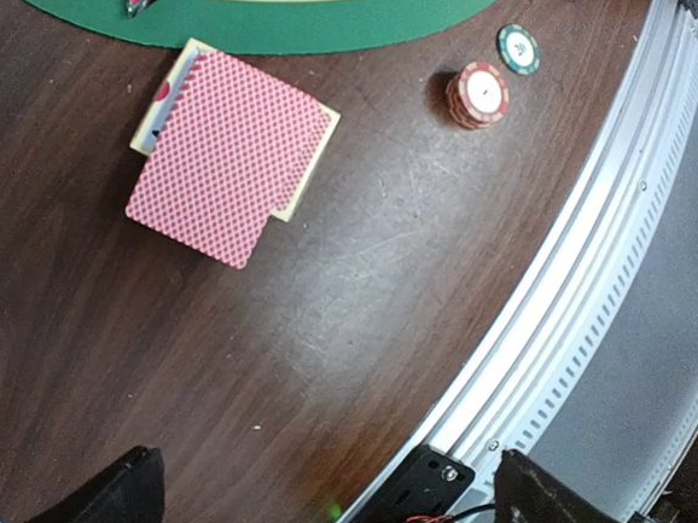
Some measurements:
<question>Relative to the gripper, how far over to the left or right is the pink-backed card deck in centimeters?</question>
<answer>left by 4</answer>
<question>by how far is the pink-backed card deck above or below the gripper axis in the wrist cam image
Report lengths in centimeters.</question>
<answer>up by 6</answer>
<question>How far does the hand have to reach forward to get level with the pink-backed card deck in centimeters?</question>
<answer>12</answer>
